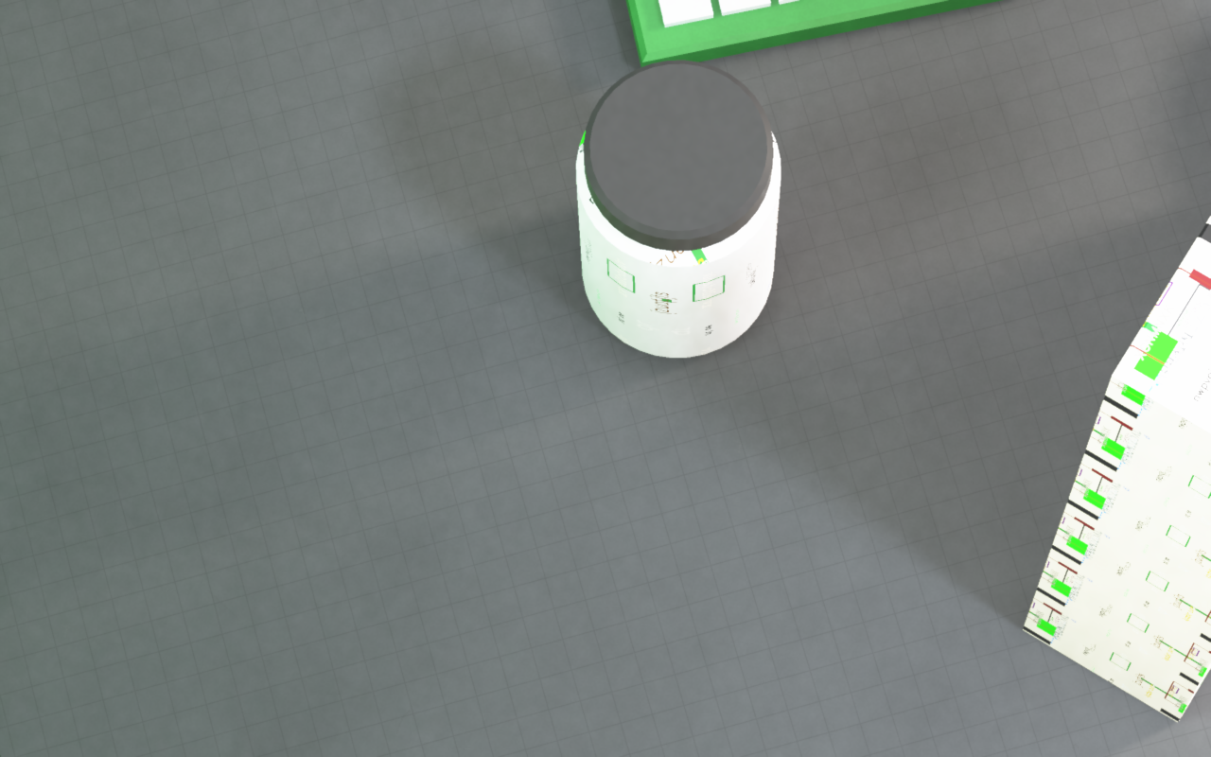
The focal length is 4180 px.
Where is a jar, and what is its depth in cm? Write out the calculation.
Position in the image: (677, 208)
Edges: (578, 209), (777, 209)
Apparent span = 777 - 578 = 199 px
Physical span ≈ 5.9 cm
Distance from the camera = focal length · physical span / apparent span = 4180 · 5.9 / 199 = 123.9 cm
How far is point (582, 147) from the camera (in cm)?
125.3
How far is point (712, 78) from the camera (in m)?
1.239
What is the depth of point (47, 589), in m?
1.318
